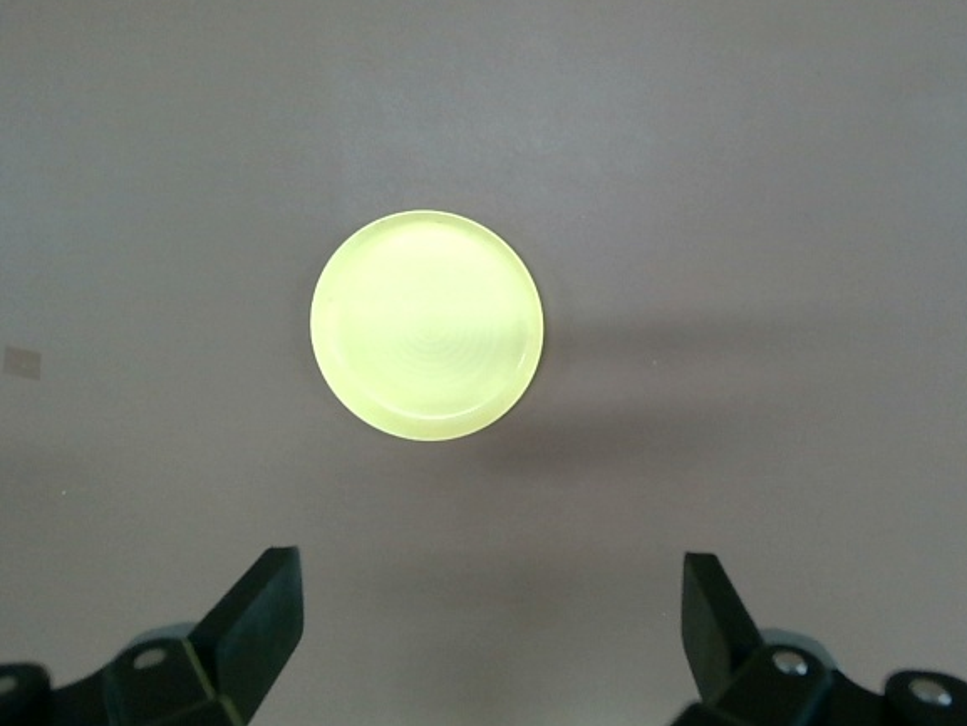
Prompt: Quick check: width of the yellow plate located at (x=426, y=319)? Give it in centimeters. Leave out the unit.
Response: 18.8

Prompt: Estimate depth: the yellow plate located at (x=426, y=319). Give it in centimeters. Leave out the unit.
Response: 53.5

